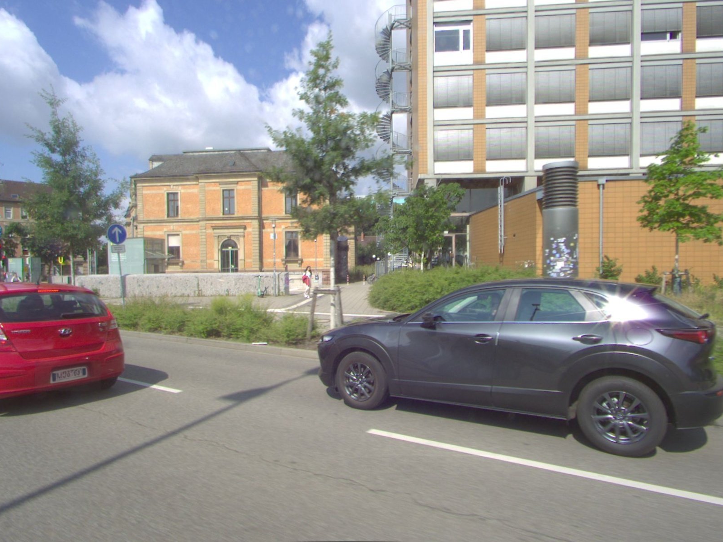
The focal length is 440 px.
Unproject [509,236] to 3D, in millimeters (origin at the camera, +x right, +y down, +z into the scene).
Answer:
(8266, -1832, 25287)

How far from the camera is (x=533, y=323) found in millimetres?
4514

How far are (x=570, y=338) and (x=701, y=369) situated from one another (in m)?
0.97

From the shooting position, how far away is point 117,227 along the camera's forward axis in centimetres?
1314

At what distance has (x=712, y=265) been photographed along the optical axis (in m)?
18.6

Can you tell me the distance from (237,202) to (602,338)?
4276 centimetres

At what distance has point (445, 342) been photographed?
4729 millimetres

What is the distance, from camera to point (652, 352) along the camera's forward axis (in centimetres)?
381

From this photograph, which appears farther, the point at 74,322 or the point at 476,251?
the point at 476,251

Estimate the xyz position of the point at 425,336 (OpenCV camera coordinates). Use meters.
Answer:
(0.69, 0.68, 4.83)

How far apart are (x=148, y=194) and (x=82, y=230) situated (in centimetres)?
3372

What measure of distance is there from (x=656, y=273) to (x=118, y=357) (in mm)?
20183

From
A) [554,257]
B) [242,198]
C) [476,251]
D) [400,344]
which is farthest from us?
[242,198]

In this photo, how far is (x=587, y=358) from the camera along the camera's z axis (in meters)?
4.04

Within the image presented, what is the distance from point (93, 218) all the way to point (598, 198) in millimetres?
19843

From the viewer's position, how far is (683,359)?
378 cm

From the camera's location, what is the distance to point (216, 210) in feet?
144

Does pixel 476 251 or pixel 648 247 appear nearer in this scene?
pixel 648 247

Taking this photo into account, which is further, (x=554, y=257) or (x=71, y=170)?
(x=71, y=170)

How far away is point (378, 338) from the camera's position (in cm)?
511

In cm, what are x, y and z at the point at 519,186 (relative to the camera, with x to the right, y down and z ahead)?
(1129, -584, 3240)

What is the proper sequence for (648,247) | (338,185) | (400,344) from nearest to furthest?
(400,344), (338,185), (648,247)

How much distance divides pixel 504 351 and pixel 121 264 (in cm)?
3808
